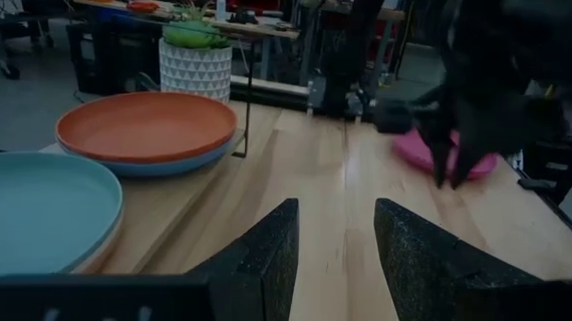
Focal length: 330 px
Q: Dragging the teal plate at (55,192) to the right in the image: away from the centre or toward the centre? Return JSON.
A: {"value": "toward the centre"}
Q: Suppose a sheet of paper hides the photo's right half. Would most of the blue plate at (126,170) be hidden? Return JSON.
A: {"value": "no"}
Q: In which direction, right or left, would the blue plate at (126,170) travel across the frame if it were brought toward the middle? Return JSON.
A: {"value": "right"}
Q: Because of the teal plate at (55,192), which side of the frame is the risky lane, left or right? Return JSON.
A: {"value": "left"}
